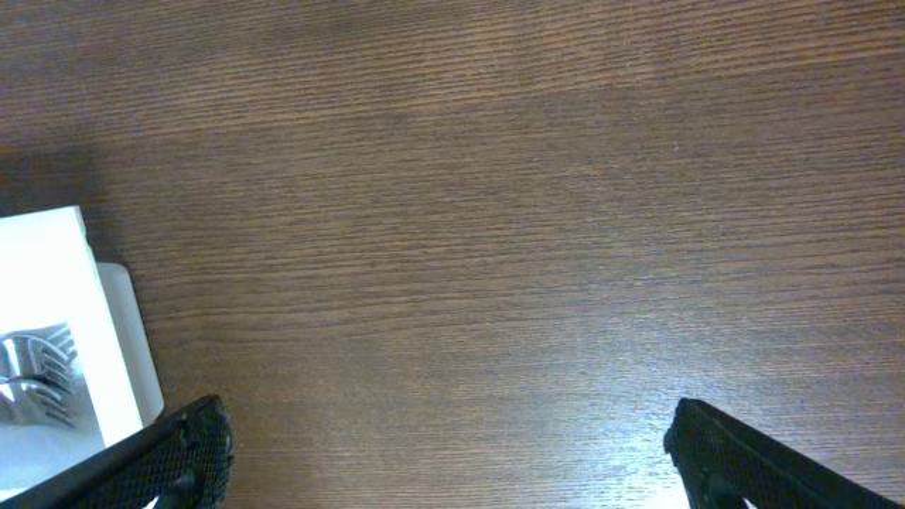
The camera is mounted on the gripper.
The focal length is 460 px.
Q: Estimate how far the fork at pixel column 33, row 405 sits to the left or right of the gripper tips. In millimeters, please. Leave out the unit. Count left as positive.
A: 214
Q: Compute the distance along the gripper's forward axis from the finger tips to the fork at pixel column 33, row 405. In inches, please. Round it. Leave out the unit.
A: 4
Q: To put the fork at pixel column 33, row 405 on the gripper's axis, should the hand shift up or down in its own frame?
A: down
